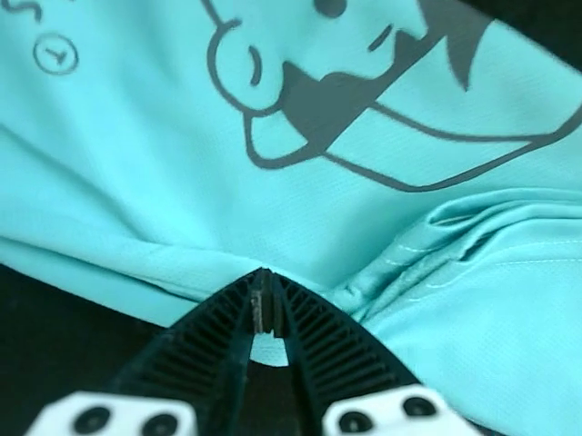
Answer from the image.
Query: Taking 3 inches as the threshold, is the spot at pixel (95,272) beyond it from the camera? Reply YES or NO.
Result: YES
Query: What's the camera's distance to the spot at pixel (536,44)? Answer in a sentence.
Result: In camera coordinates, the spot at pixel (536,44) has a depth of 139 millimetres.
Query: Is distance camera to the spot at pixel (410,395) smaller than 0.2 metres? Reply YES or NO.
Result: YES
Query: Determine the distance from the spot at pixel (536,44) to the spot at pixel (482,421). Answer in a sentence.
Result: The actual distance between the spot at pixel (536,44) and the spot at pixel (482,421) is close to 138 millimetres.
